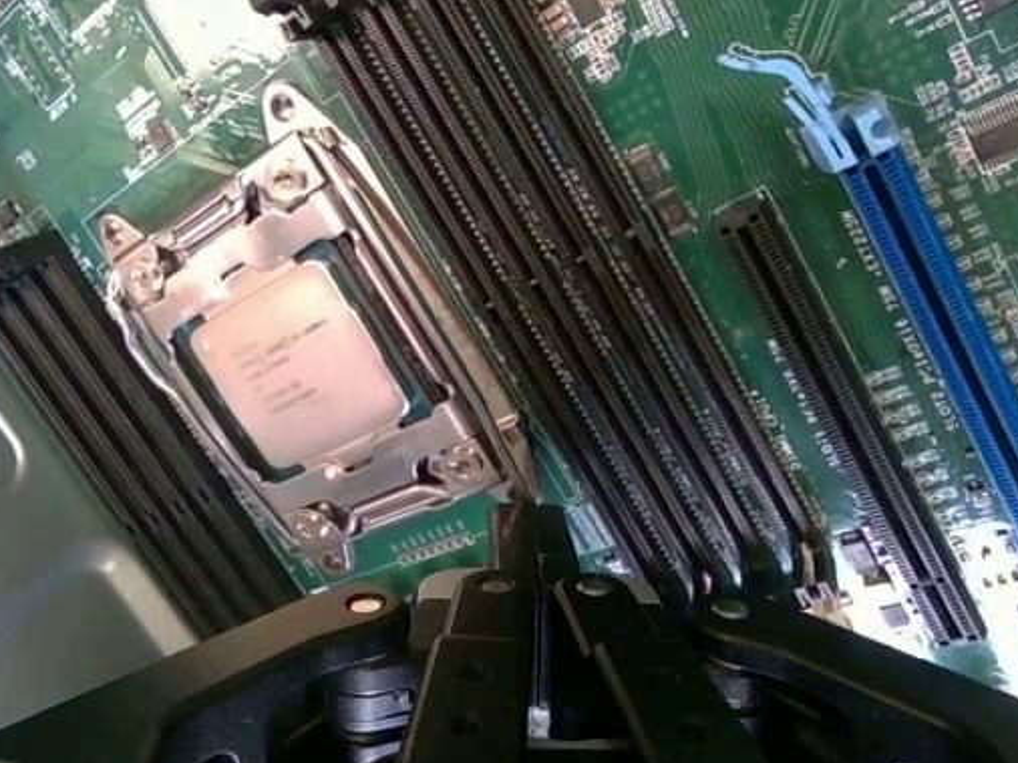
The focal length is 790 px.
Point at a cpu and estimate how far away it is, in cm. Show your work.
Position in the image: (300, 363)
Edge pixels: (247, 292), (348, 443)
Span in the image = sqrt((348 - 247)^2 + (443 - 292)^2) = 182 px
Real span: about 3.9 cm
Depth = focal length * real span / span in the image = 790 * 3.9 / 182 = 16.9 cm
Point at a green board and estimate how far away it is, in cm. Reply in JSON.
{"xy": [670, 123], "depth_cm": 13.7}
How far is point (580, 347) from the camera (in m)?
0.151
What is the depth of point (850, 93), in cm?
12.6
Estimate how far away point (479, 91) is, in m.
0.140
